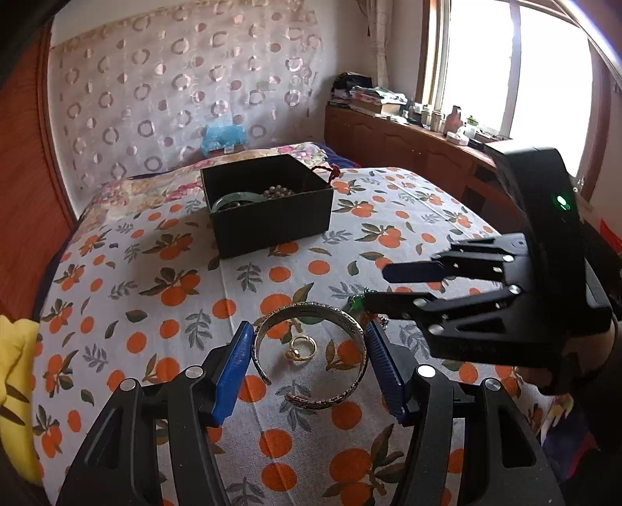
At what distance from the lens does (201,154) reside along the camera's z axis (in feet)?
5.72

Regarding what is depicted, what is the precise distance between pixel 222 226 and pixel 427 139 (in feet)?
4.84

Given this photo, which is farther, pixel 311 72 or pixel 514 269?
pixel 311 72

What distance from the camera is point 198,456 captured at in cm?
3.9

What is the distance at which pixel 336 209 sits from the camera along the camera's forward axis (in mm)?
320

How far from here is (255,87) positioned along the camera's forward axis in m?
1.56

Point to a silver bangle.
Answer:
(311, 356)

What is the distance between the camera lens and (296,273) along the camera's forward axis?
0.755 ft

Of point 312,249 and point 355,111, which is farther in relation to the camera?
point 355,111

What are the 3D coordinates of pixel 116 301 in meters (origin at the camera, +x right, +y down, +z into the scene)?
(-0.198, 0.037, 0.183)

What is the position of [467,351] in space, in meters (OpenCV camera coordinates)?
(0.077, 0.043, 0.094)

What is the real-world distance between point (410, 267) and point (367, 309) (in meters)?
0.05

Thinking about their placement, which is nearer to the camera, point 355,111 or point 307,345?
point 307,345

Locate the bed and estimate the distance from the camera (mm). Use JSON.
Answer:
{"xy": [272, 428], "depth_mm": 127}

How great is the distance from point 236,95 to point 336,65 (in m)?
0.98

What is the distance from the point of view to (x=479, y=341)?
89 mm

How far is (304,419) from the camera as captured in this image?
134 mm

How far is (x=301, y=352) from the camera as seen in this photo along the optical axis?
0.17m

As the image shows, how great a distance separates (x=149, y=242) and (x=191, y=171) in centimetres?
110.3
